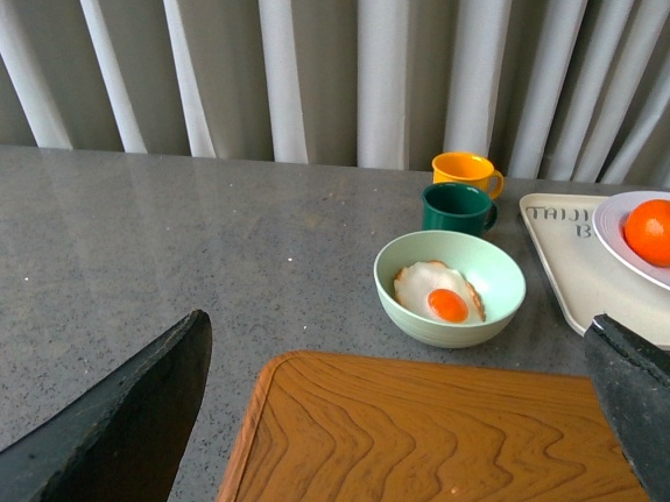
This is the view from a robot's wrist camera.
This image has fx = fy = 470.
Query: How far left or right of the fingertips is the fried egg @ (435,291) (cm)? Answer in JSON. Use signs: + is right.
Result: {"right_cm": 6.6}
Query: How far into the scene is the fried egg @ (435,291), counting from the camera (cm)? Answer in JSON.
Result: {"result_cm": 41.8}
